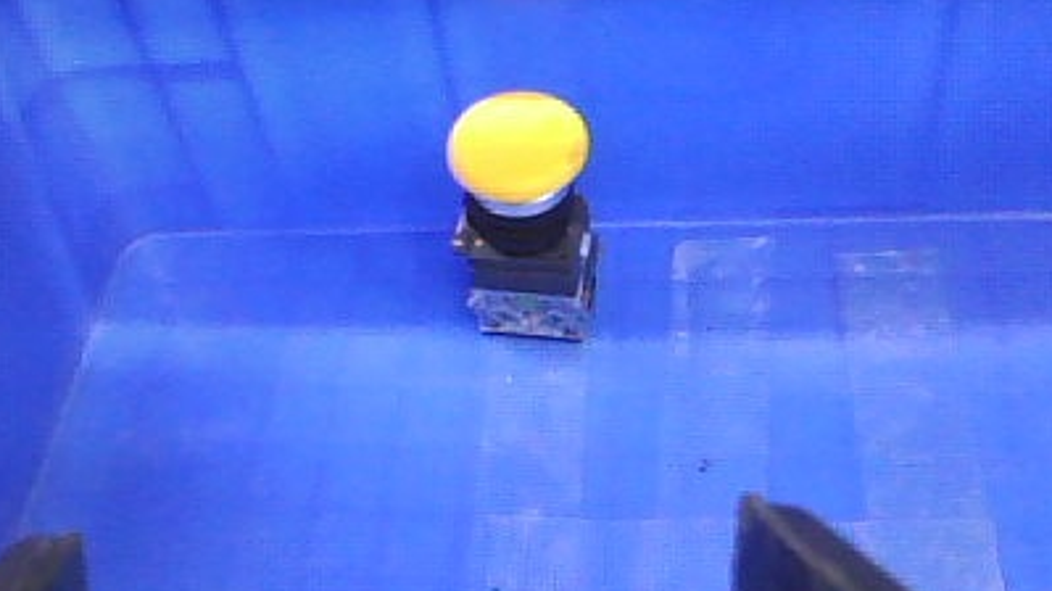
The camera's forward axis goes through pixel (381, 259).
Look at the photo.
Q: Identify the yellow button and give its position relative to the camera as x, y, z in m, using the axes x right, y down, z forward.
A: (0.036, -0.032, 0.354)
